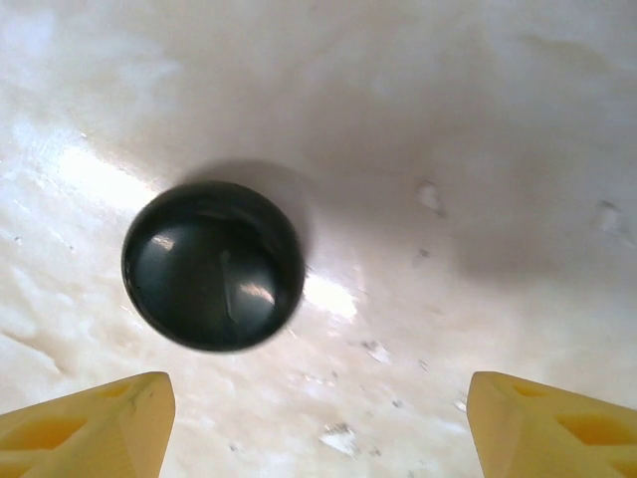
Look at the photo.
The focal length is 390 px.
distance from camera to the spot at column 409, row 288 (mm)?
~120 millimeters

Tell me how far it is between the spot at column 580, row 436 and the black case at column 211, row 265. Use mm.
~85 millimeters

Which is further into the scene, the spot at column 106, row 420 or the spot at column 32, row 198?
the spot at column 32, row 198

